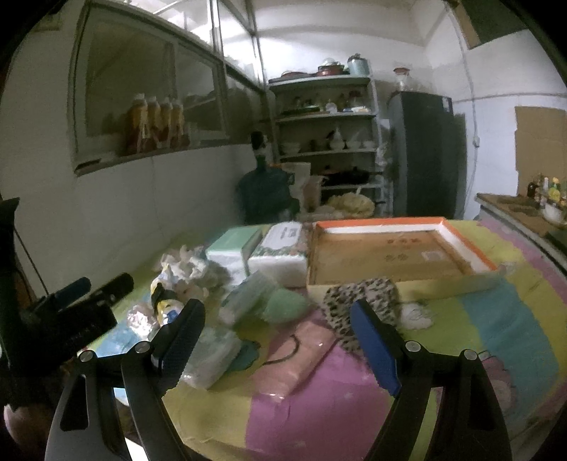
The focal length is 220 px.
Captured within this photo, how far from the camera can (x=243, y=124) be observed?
4.925 ft

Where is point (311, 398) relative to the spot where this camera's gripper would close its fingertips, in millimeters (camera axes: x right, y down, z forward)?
(28, 103, 29)

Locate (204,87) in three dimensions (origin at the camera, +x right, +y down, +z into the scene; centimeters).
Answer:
(-41.3, -85.6, 93.1)

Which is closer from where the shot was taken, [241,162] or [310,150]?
[241,162]

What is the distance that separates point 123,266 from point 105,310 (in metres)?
0.383

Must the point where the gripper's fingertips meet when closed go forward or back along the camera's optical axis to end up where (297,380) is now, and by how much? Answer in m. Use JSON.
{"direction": "forward", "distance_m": 0.042}

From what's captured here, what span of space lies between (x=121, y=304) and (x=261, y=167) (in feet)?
3.115

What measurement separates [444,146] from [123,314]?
232.3 cm

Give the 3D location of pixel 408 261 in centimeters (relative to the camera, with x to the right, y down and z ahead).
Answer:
(21.8, 3.3, 32.1)

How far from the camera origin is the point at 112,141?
0.417 m

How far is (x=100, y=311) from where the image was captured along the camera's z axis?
0.377ft

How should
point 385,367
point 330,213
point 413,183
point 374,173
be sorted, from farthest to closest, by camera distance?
1. point 374,173
2. point 413,183
3. point 330,213
4. point 385,367

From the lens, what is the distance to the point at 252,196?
3.709 ft

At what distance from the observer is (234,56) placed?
140.8 centimetres

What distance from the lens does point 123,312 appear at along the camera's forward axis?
0.301 meters

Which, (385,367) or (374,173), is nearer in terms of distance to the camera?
(385,367)

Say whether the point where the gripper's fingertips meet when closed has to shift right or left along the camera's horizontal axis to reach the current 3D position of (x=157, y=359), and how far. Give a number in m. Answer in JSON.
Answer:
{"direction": "left", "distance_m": 0.046}

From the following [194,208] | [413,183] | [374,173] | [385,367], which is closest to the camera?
[385,367]

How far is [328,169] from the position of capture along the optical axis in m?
2.156

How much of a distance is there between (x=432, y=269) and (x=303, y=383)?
0.879 feet

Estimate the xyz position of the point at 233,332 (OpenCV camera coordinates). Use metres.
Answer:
(-0.050, 0.099, 0.223)

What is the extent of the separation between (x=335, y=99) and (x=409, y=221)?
6.899ft

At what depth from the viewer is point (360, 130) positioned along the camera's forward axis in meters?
1.933

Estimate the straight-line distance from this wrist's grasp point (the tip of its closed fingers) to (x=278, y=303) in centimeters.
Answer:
11.8

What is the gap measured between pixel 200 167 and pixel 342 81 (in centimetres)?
176.5

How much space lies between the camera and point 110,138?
41.0 cm

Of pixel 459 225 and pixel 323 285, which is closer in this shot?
pixel 323 285
